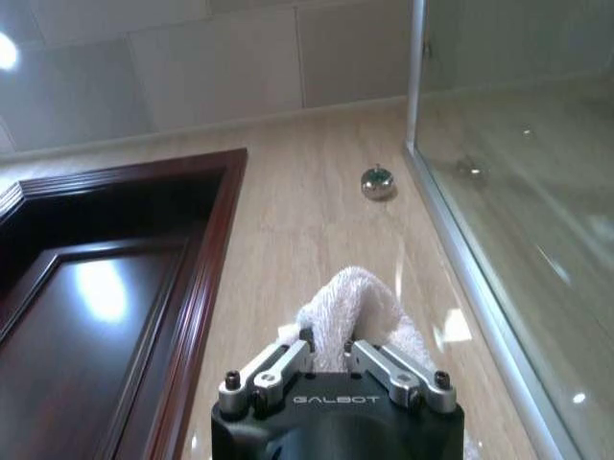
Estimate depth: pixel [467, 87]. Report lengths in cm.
It's about 66.7 cm away.
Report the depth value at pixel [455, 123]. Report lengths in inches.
Depth: 29.0 in.
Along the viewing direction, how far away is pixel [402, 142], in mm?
Approximately 1036 mm.
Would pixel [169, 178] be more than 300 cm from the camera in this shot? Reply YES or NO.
NO
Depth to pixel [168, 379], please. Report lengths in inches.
Around 21.4 in.
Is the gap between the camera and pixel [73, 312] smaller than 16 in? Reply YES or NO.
NO
